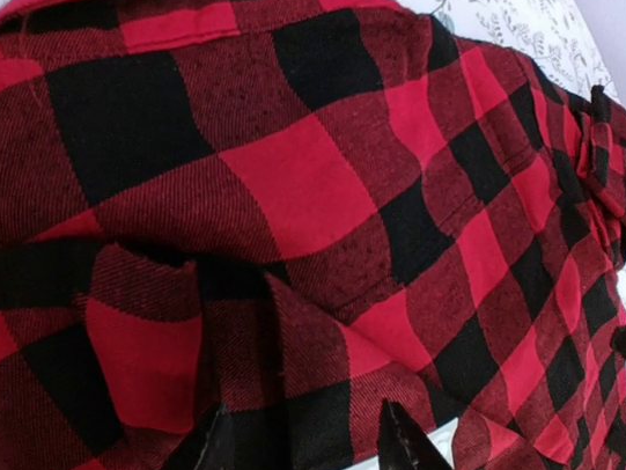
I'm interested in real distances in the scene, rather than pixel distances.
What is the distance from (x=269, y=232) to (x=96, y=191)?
0.049 meters

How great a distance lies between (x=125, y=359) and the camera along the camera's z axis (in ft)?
0.286

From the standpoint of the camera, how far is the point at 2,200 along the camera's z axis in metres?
0.076

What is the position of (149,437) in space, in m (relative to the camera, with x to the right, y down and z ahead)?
(-0.043, 0.054, 0.089)

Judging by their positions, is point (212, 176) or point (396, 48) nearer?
point (212, 176)

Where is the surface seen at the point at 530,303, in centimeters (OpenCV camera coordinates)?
(12.7, 4.1, 20.4)

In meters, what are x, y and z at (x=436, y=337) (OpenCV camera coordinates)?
(0.054, 0.045, 0.164)

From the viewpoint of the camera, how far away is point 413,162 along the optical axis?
15.7cm

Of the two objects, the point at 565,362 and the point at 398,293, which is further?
the point at 565,362

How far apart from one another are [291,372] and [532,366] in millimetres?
171

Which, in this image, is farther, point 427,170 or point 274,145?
point 427,170

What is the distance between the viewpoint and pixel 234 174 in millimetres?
109

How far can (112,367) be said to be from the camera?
0.087m

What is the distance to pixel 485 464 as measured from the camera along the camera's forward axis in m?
0.153

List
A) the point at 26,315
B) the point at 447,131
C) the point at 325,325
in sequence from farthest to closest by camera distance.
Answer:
the point at 447,131 > the point at 325,325 > the point at 26,315

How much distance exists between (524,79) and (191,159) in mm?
233

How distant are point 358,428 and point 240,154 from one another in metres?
0.092

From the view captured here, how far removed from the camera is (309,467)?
0.343 feet

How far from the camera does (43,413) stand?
0.263 ft

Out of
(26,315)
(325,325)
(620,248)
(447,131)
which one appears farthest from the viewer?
(620,248)

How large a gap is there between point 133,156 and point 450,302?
5.60 inches

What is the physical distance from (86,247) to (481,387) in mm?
182

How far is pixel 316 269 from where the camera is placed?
0.403ft
